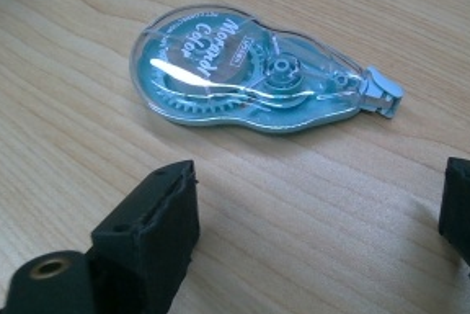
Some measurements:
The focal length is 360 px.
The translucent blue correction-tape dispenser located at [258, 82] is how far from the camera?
0.117 m
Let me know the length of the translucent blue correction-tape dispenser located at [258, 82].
0.092 m
